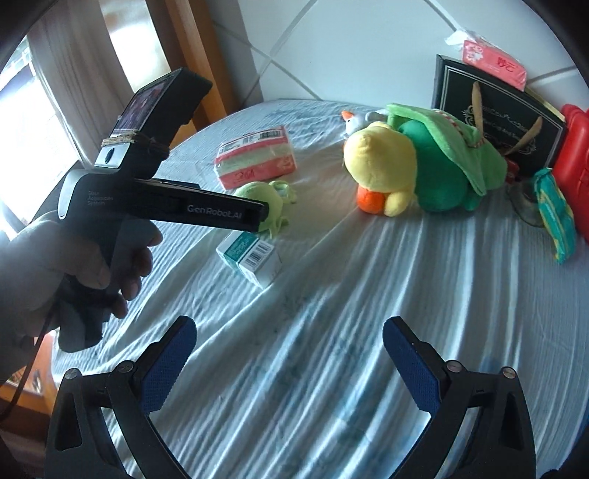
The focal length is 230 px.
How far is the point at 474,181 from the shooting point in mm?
195

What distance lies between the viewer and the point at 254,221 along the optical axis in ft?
0.476

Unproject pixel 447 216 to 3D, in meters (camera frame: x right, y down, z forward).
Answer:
(0.211, -0.048, 0.250)

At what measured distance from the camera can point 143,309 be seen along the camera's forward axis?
9.77 inches

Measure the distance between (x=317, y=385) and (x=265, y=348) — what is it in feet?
0.203

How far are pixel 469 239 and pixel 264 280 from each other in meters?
0.261

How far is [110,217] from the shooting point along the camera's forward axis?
0.091 metres

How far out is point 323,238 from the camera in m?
0.259

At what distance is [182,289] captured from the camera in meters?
0.258

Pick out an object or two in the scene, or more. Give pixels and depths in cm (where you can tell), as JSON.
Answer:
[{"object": "teal pouch", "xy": [554, 217]}, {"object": "green plush", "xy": [274, 201], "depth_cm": 26.5}]

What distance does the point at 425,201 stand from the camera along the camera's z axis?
0.781ft

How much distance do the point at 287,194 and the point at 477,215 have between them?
0.281 metres

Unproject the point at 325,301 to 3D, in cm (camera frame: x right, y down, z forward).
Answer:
(3.5, 4.9, 22.1)

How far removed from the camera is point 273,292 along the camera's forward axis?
0.773 feet

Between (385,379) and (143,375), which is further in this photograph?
(385,379)

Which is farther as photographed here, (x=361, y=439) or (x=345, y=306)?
(x=345, y=306)

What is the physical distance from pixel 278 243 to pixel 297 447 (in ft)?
0.733

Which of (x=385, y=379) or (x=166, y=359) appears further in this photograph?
(x=385, y=379)
